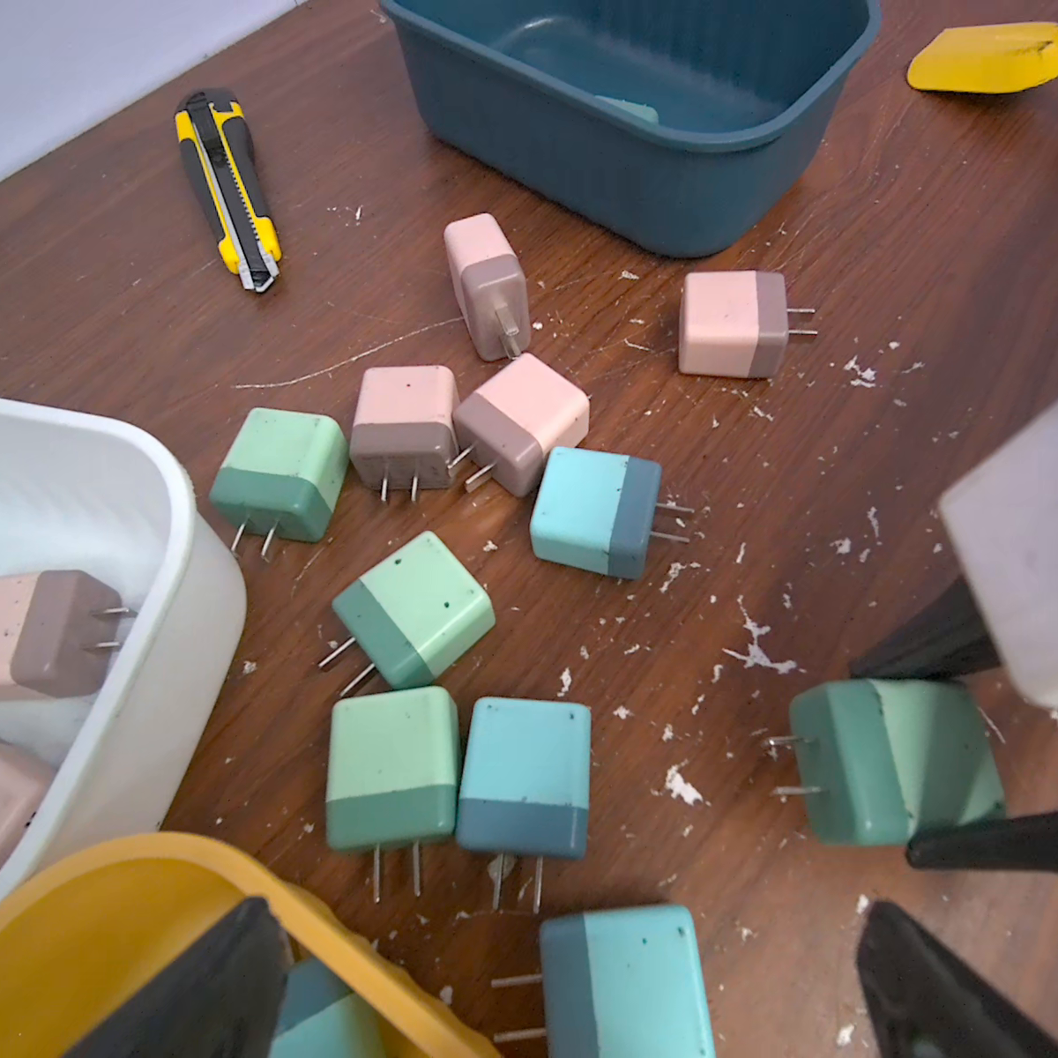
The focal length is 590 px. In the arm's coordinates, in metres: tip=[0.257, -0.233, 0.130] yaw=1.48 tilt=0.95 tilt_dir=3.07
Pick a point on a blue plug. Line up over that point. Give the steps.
Blue plug: pixel (623, 980)
Where the gripper would land: (568, 910)
Error right in the image ≈ 0.015 m
Error up in the image ≈ -0.016 m
Image right, in the arm's axes = (cos(yaw), sin(yaw)) = (cos(1.48), sin(1.48)) = (0.091, 0.996)
Image up, in the arm's axes = (-sin(yaw), cos(yaw)) = (-0.996, 0.091)
Move = error right · image right + error up · image up = 0.015 · (0.091, 0.996) + (-0.016) · (-0.996, 0.091) = (0.017, 0.013) m
Goal = tip + move = (0.257, -0.233) + (0.017, 0.013) = (0.274, -0.220) m
Distance to move = √(0.017² + 0.013²) = 0.021 m
Already lined up (within 0.02 m)? 0.021 ≥ 0.02, so no
